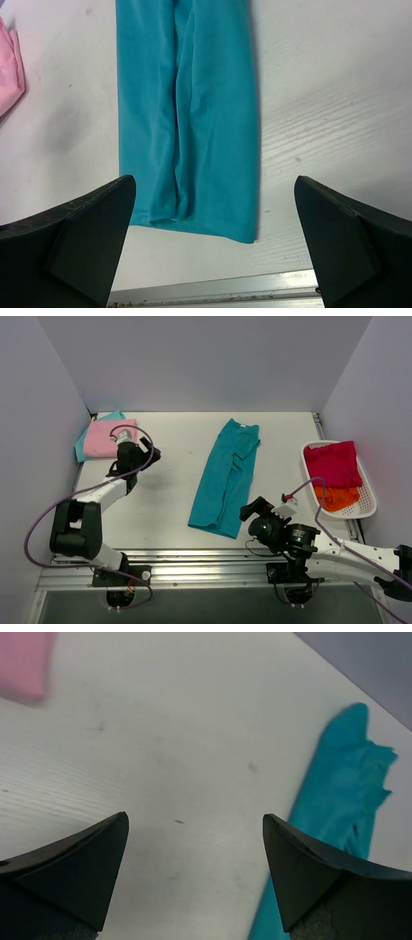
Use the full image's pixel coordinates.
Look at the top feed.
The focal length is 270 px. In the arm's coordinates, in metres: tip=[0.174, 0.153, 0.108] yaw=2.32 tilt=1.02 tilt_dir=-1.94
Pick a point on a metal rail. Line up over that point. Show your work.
Metal rail: pixel (216, 287)
Going straight down, the gripper lands at: (283, 166)
Gap right in the picture ≈ -0.070 m
Gap up in the picture ≈ -0.133 m
Picture right, in the arm's axes = (cos(yaw), sin(yaw)) = (cos(2.32), sin(2.32)) = (-0.681, 0.732)
Picture up, in the arm's axes = (-sin(yaw), cos(yaw)) = (-0.732, -0.681)
Move = gap right × picture right + gap up × picture up = -0.070 × (-0.681, 0.732) + (-0.133) × (-0.732, -0.681) = (0.145, 0.039) m
Goal = tip + move = (0.174, 0.153) + (0.145, 0.039) = (0.319, 0.192) m
Length of the move = √(0.145² + 0.039²) = 0.150 m
Lined up before the move (within 0.02 m)? 0.150 ≥ 0.02, so no
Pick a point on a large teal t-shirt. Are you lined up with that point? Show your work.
Large teal t-shirt: pixel (186, 105)
Going straight down, the gripper lands at: (283, 166)
Gap right in the picture ≈ -0.106 m
Gap up in the picture ≈ 0.062 m
Picture right, in the arm's axes = (cos(yaw), sin(yaw)) = (cos(2.32), sin(2.32)) = (-0.681, 0.732)
Picture up, in the arm's axes = (-sin(yaw), cos(yaw)) = (-0.732, -0.681)
Move = gap right × picture right + gap up × picture up = -0.106 × (-0.681, 0.732) + 0.062 × (-0.732, -0.681) = (0.027, -0.120) m
Goal = tip + move = (0.174, 0.153) + (0.027, -0.120) = (0.201, 0.033) m
Length of the move = √(0.027² + (-0.120)²) = 0.123 m
Lined up (within 0.02 m)? 0.123 ≥ 0.02, so no
